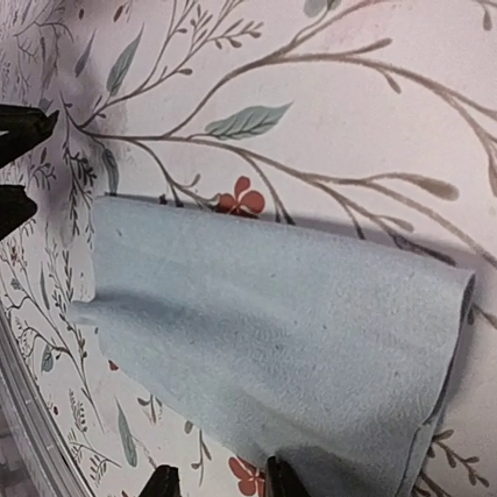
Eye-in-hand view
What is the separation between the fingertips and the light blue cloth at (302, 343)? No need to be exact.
Close to 4 cm.
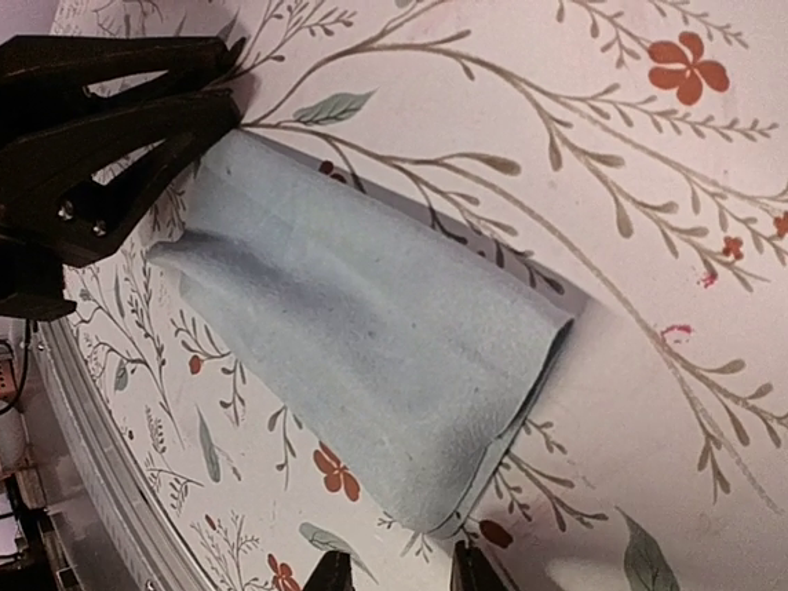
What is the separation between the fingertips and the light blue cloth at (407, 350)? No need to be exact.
Close to 5 cm.
